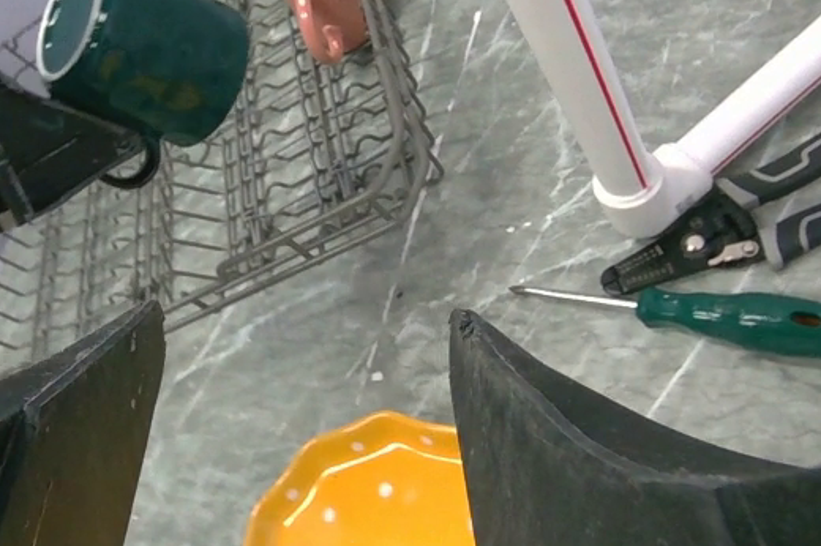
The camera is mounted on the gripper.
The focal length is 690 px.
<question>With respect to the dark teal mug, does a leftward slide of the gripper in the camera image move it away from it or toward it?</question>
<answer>Toward it</answer>
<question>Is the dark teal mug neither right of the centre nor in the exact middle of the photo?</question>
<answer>Yes</answer>
